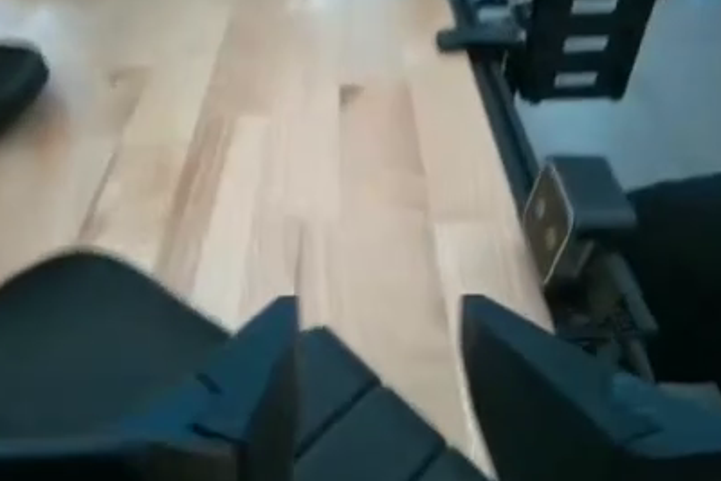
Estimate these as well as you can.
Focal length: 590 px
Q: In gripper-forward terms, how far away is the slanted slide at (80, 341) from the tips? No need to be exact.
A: 0.10 m forward.
